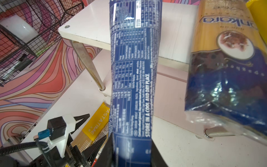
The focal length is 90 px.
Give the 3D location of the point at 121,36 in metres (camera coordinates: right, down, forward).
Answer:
(-0.006, -0.039, 0.084)

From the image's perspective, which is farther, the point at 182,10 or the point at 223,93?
the point at 182,10

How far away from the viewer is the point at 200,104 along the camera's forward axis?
0.298ft

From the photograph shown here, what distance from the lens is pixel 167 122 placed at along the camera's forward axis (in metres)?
0.42

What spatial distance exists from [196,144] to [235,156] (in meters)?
0.13

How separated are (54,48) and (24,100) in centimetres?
27.7

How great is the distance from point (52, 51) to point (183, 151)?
29.21 inches

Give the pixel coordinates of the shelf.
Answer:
(89, 24)

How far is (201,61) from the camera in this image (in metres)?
0.12

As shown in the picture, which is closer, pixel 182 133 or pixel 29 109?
pixel 182 133

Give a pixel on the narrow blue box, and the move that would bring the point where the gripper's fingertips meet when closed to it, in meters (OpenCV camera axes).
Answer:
(133,65), offset (0.005, -0.064, -0.019)

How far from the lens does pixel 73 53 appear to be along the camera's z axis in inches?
22.90

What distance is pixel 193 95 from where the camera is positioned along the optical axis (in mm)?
98

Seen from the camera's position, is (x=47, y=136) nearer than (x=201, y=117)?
No

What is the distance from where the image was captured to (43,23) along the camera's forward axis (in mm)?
396

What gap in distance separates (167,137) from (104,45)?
0.41 m

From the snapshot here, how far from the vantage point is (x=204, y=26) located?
15.8 centimetres

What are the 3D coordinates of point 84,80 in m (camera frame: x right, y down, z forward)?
(-0.271, -0.013, 0.578)

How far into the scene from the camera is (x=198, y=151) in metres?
0.37
